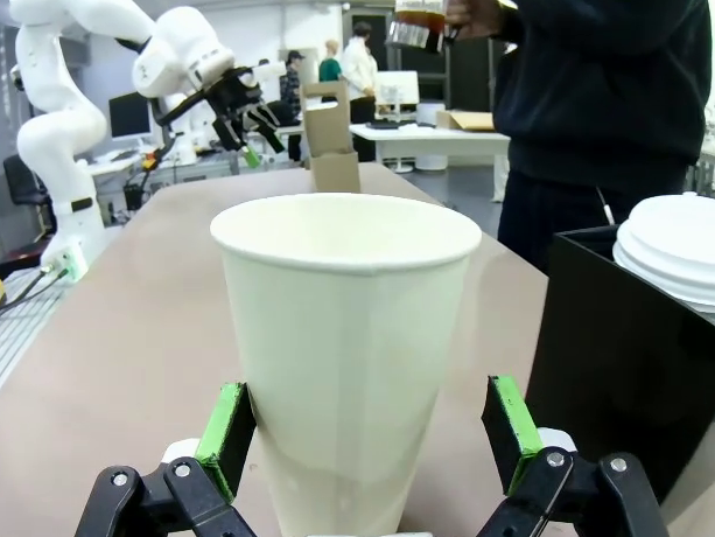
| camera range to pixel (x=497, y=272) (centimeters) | 48.0 |
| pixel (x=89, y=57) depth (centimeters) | 480.7 |
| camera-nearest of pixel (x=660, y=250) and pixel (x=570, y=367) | pixel (x=660, y=250) |
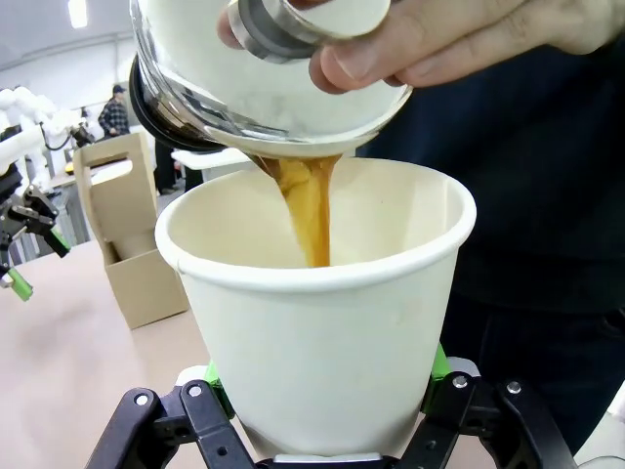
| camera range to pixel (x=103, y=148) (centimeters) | 38.7 |
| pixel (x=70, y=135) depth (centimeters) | 167.2 |
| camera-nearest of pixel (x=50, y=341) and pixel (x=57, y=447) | pixel (x=57, y=447) |
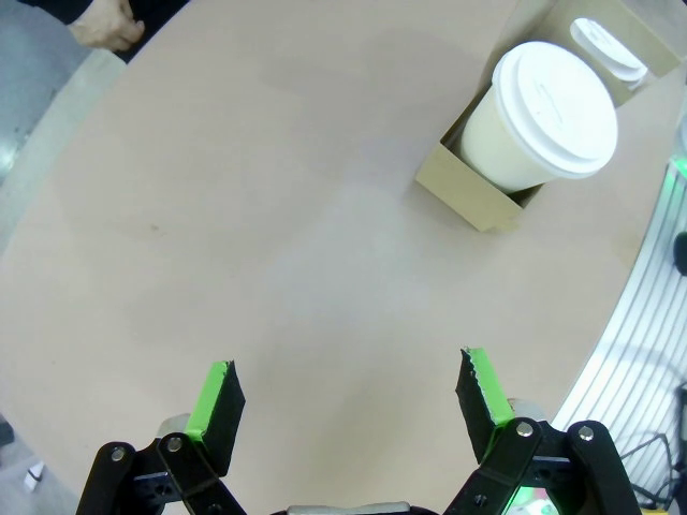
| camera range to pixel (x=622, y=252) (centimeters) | 35.9 |
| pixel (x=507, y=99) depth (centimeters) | 18.5 |
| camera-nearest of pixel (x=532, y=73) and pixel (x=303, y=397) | pixel (x=532, y=73) |
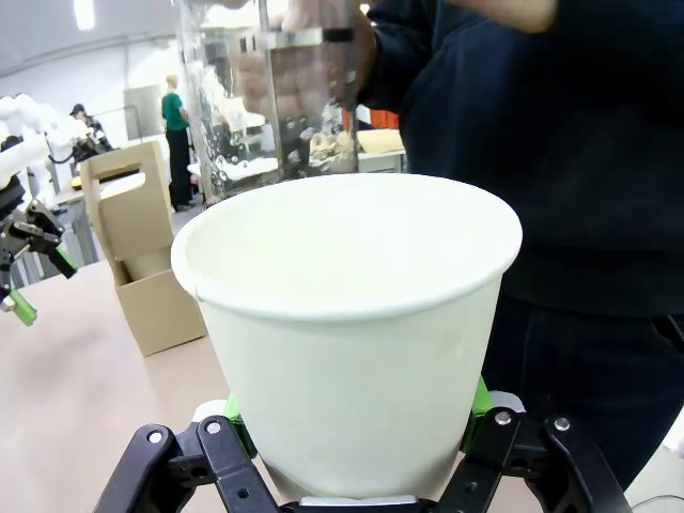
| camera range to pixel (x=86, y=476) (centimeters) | 24.1 |
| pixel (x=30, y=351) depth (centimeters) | 41.2 |
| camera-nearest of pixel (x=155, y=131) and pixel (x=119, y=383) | pixel (x=119, y=383) |
